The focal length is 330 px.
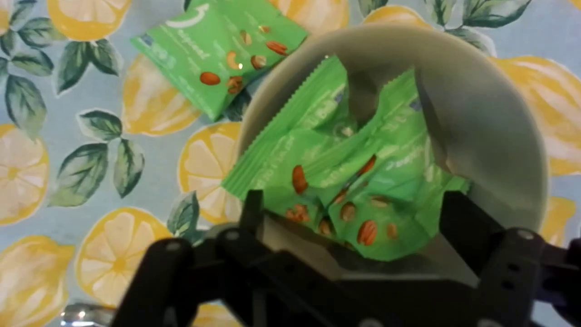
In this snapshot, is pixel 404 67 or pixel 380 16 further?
pixel 380 16

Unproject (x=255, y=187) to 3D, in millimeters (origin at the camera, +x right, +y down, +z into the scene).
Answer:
(-18, 12, 163)

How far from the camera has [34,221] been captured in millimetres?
250

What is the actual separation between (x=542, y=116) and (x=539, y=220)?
98 millimetres

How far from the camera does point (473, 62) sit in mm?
156

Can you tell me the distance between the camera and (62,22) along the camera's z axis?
26.4 cm

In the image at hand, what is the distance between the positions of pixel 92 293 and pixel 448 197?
243 mm

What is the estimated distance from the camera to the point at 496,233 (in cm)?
12.3

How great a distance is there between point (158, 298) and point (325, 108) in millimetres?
116

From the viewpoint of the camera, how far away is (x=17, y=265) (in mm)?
247

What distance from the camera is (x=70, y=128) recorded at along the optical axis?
0.833ft

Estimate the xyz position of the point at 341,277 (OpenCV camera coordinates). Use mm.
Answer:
(27, 63, 185)

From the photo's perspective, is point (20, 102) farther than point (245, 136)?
Yes

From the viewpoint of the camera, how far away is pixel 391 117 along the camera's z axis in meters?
0.169

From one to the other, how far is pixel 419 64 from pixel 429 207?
7.7 cm

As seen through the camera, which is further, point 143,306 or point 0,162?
point 0,162

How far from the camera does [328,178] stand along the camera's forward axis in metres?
0.166
